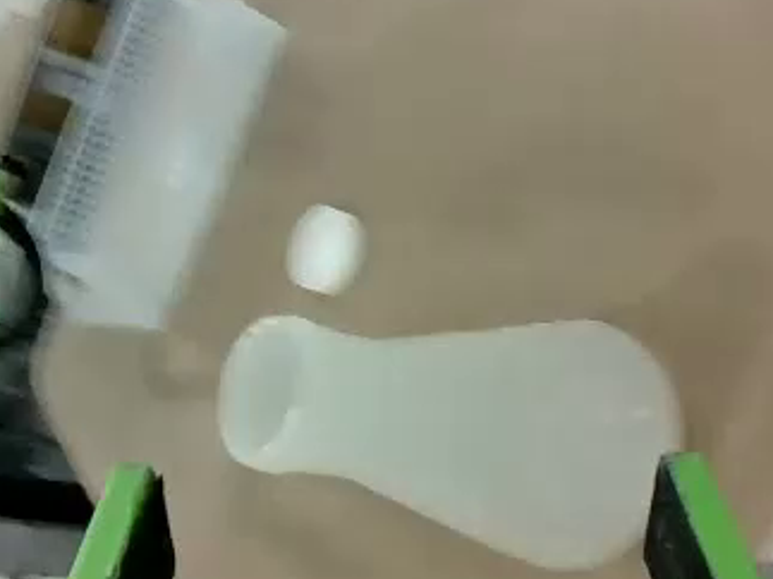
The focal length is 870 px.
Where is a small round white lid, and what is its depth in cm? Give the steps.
Pixel: (321, 250)
Edges: (312, 289), (339, 210)
Apparent size = sqrt((339 - 312)^2 + (289 - 210)^2) = 83 px
Actual size: about 5.1 cm
Distance from the camera = focal length * actual size / apparent size = 870 * 5.1 / 83 = 53.5 cm
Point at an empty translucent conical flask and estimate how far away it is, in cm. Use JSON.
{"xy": [458, 412], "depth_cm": 26.7}
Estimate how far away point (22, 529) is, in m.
2.401
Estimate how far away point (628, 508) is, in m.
0.303
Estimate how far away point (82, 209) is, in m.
0.802
